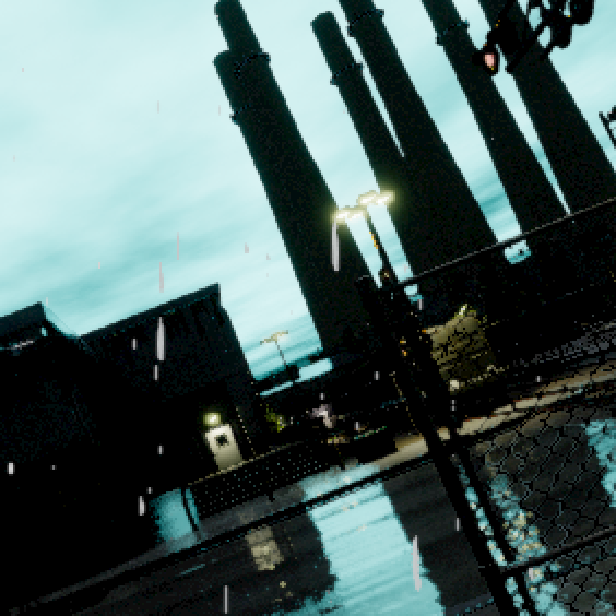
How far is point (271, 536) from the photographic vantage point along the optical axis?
65.1ft

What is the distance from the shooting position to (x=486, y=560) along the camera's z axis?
3679mm

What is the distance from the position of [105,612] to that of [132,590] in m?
2.09

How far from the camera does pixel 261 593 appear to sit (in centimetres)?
1309

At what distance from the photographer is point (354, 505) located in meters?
20.0

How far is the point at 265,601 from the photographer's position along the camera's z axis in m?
12.3

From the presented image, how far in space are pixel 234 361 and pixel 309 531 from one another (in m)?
40.0

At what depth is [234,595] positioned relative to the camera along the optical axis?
1371 cm

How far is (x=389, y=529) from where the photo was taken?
1484 cm

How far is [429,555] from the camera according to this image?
11.6 meters

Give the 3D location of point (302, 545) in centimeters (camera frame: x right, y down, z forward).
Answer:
(-26, 579, 1668)

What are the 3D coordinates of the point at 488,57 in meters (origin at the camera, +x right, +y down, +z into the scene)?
(3.52, -5.11, 16.04)

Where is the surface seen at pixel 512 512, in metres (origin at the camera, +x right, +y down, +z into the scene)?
(3.37, 3.61, 12.66)

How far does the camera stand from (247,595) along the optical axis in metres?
13.3
